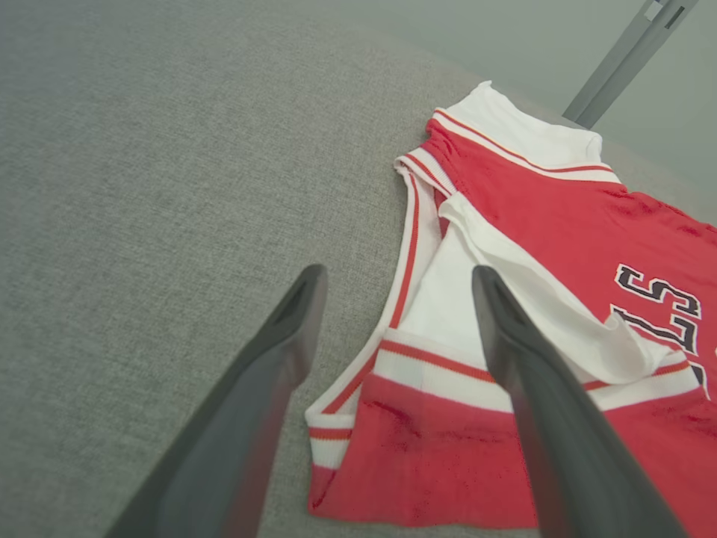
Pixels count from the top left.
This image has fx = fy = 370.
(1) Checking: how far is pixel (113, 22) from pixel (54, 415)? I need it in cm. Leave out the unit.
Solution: 23.2
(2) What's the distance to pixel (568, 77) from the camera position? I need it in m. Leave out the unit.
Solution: 0.599
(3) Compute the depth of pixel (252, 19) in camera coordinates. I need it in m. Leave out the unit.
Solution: 0.272
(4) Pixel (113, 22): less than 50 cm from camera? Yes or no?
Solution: Yes.
